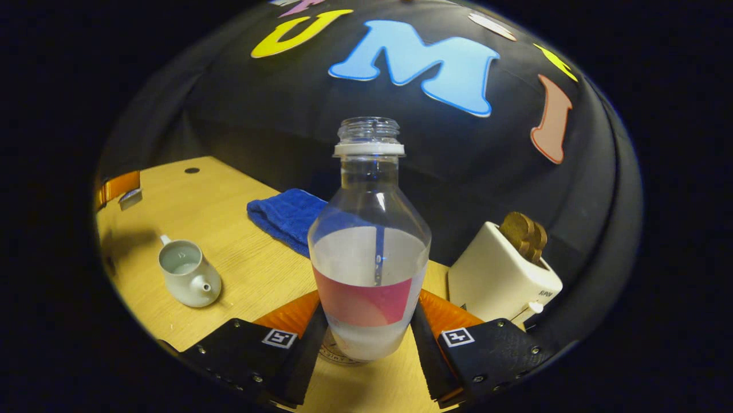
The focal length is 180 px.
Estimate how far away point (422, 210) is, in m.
0.374
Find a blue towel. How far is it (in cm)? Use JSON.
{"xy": [286, 215], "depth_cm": 31.2}
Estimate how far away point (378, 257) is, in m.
0.076
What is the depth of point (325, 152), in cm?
36.7
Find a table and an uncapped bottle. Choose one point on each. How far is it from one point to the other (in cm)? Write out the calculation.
Table: pixel (229, 229), depth ≈ 25.7 cm
Uncapped bottle: pixel (369, 252), depth ≈ 7.6 cm
Gap in the image plane ≈ 25.1 cm
Depth gap = 25.7 − 7.6 = 18.1 cm
Total distance = √(gap in the image plane² + depth gap²) = √(25.1² + 18.1²) = 30.9 cm
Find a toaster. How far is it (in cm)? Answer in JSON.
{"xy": [504, 275], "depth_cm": 16.7}
